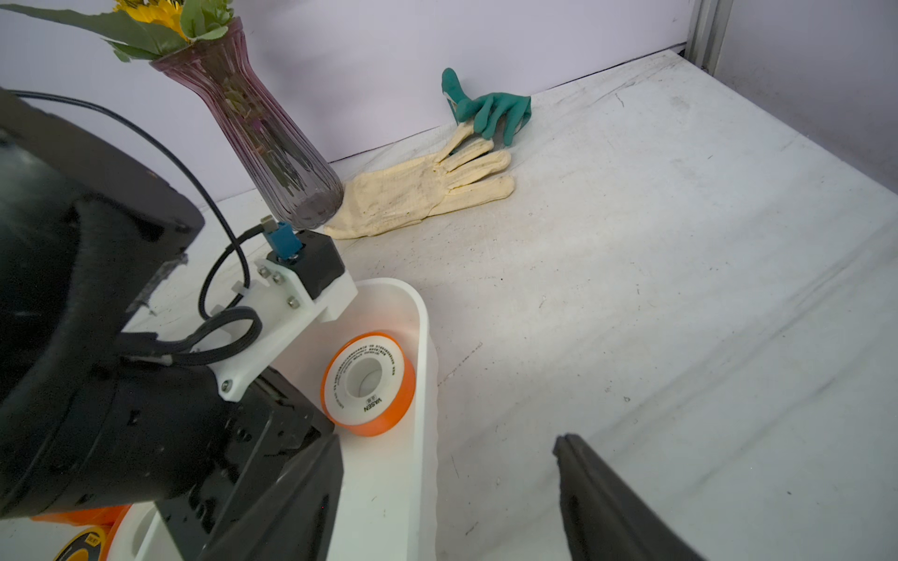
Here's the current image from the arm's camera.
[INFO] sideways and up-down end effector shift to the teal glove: right: 5.7 cm and up: 8.7 cm
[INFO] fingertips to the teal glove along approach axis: 38.3 cm
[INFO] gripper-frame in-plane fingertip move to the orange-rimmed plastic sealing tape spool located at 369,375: left: 6.1 cm and down: 9.3 cm
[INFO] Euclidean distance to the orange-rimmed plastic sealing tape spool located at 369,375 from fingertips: 17.1 cm
